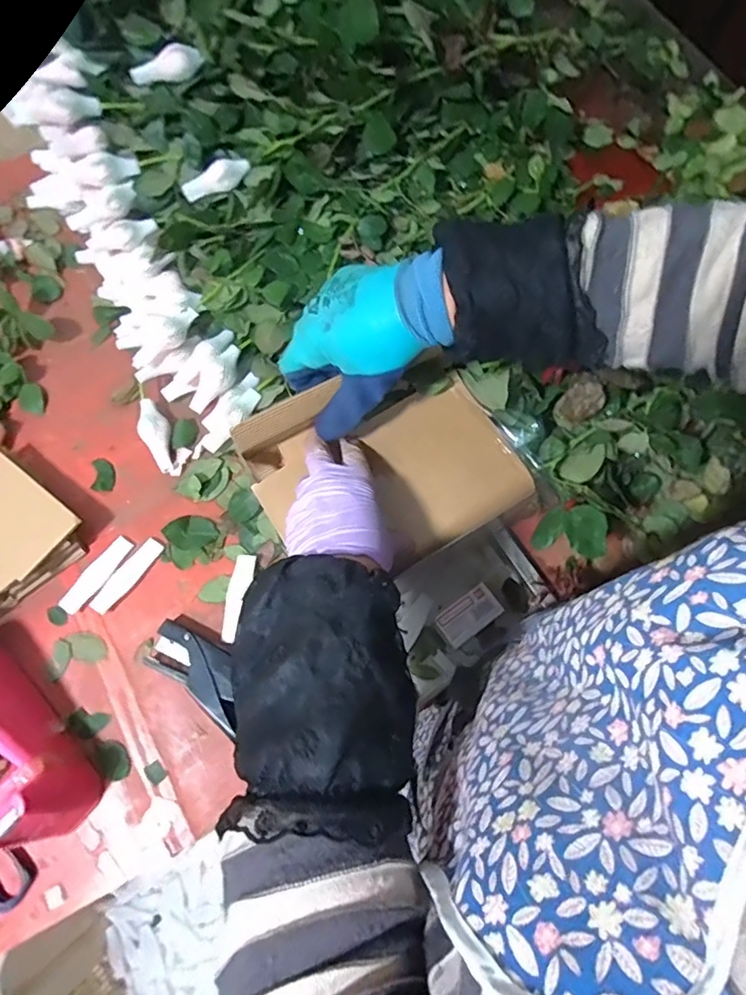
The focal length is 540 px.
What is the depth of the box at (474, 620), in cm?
56.0
